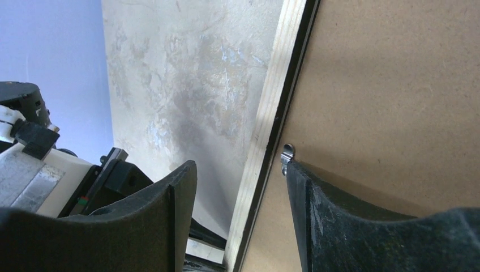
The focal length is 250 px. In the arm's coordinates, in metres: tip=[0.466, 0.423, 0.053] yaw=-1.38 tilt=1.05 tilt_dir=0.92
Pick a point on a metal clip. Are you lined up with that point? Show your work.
Metal clip: pixel (287, 155)
Spot straight below the gripper: (264, 159)
Offset right in the picture ≈ 0.014 m
Offset up in the picture ≈ 0.004 m
Picture right, in the arm's axes = (cos(yaw), sin(yaw)) = (cos(-1.38), sin(-1.38)) = (0.190, -0.982)
Picture up, in the arm's axes = (-sin(yaw), cos(yaw)) = (0.982, 0.190)
Move = offset right * picture right + offset up * picture up = 0.014 * (0.190, -0.982) + 0.004 * (0.982, 0.190) = (0.007, -0.013) m
Target = tip + move = (0.466, 0.423) + (0.007, -0.013) = (0.473, 0.410) m
Distance to move = sqrt(0.007^2 + (-0.013)^2) = 0.015 m
Lined up (within 0.02 m)? 0.015 < 0.02, so yes
